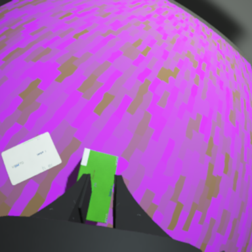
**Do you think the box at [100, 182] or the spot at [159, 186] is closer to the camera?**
the box at [100, 182]

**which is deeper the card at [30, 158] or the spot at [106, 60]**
the spot at [106, 60]

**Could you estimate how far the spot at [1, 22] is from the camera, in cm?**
~29.2 cm

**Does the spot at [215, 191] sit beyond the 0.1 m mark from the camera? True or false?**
true

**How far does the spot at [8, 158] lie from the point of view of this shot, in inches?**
~7.6 in

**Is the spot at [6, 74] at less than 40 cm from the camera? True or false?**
true

